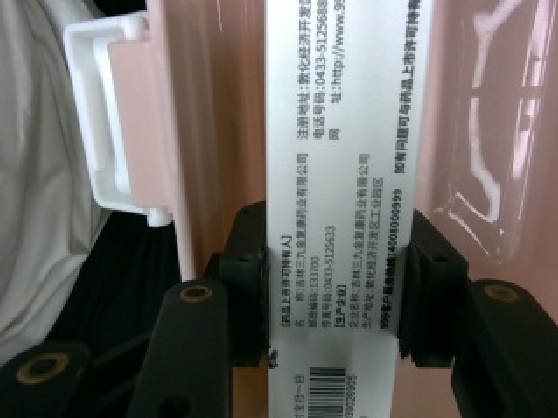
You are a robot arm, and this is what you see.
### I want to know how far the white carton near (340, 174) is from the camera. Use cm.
6.4 centimetres.

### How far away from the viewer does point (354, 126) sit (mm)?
61 millimetres.

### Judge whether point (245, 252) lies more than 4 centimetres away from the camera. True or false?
True.

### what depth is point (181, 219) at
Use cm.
8.0 centimetres.

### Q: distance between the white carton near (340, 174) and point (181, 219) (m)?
0.036 metres.

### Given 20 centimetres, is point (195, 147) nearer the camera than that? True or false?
True.

